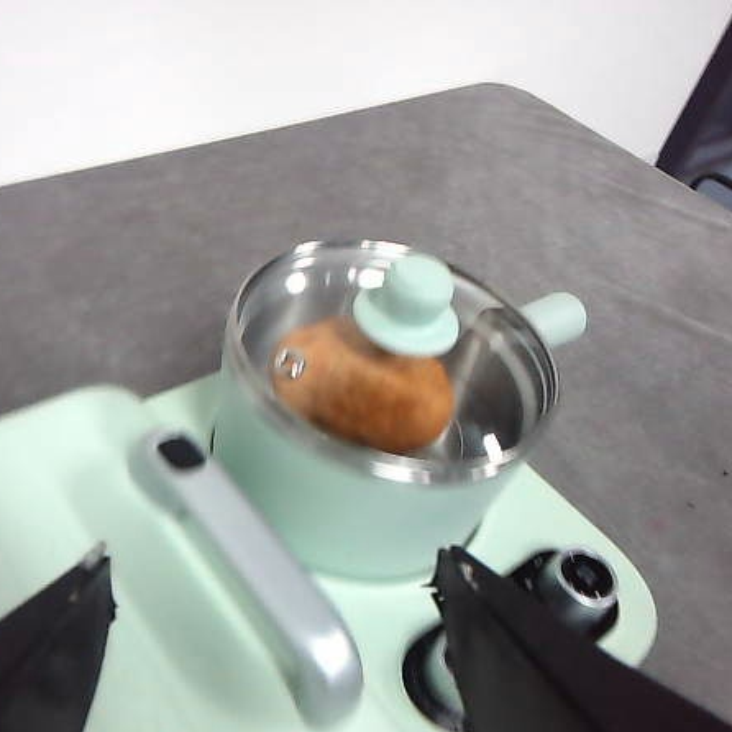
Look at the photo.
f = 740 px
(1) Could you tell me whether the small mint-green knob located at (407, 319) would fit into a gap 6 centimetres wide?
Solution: Yes.
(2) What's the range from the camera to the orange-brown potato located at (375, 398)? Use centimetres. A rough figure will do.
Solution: 35 centimetres.
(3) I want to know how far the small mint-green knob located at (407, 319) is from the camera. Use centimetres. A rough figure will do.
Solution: 33 centimetres.
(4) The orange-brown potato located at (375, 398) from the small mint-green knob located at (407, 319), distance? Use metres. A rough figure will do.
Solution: 0.04 metres.
